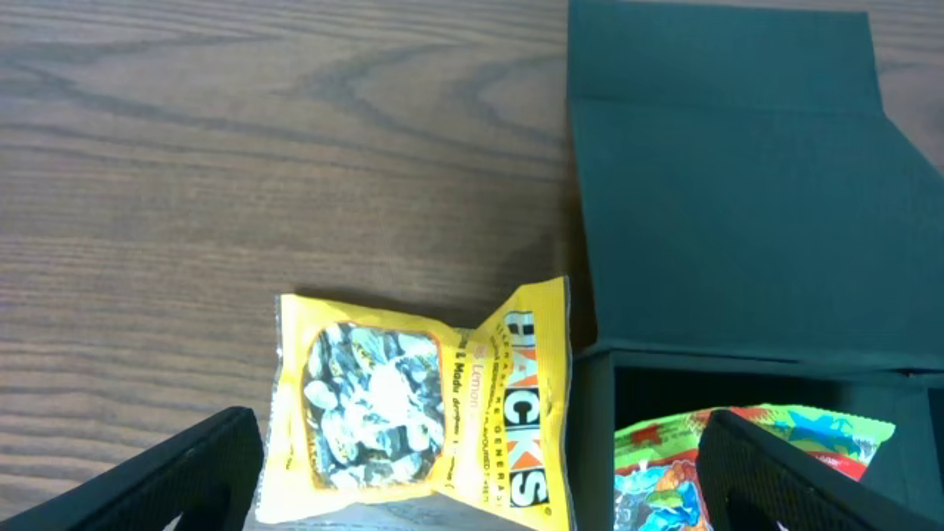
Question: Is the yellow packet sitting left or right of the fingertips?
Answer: Left

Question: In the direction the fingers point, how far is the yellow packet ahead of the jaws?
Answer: 104 mm

